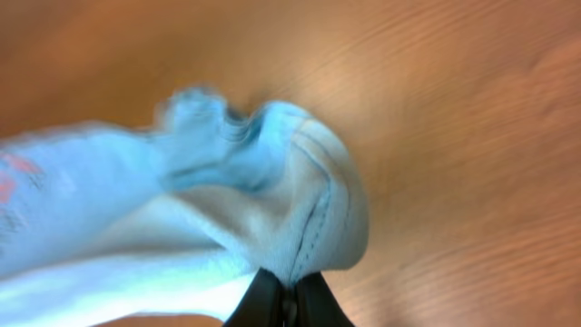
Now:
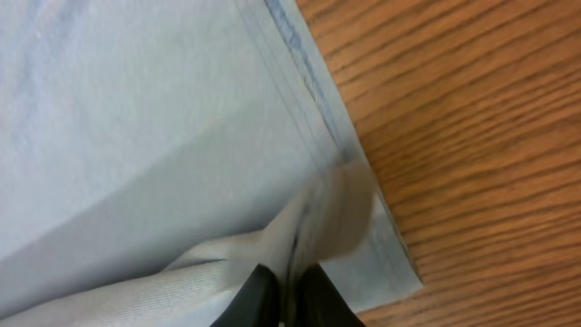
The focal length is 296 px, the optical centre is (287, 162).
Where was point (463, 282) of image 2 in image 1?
[422, 171]
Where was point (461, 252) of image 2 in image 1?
[420, 156]
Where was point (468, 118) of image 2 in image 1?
[421, 95]
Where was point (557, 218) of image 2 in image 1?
[462, 138]
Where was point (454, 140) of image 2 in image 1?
[415, 105]
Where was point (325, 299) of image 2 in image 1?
on the gripper
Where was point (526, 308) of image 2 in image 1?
[451, 182]
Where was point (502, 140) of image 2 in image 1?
[436, 104]
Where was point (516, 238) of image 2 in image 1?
[445, 149]
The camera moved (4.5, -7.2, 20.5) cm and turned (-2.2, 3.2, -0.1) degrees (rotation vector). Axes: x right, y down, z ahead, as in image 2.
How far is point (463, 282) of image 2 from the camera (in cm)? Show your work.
Match in image 1: (422, 171)
Lens distortion: small
Corrected for the turn = (422, 171) rotated by (2.2, -3.2, 0.1) degrees = (402, 160)
Disparity in y = 160 - 282 = -122 px
Pixels from centre = 160 - 162 = -2 px
Depth = (focal length * move down - pixels from centre * move ahead) / disparity = (296 * (-7.2) - (-2) * 20.5) / (-122) = (-2131.2 - (-41)) / (-122) = -2090.2 / (-122) = 17.1 cm
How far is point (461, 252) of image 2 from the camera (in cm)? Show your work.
Match in image 1: (420, 156)
Lens distortion: small
Corrected for the turn = (420, 156) rotated by (2.2, -3.2, 0.1) degrees = (401, 145)
Disparity in y = 145 - 252 = -107 px
Pixels from centre = 145 - 162 = -17 px
Depth = (focal length * move down - pixels from centre * move ahead) / disparity = (296 * (-7.2) - (-17) * 20.5) / (-107) = (-2131.2 - (-348.5)) / (-107) = -1782.7 / (-107) = 16.7 cm
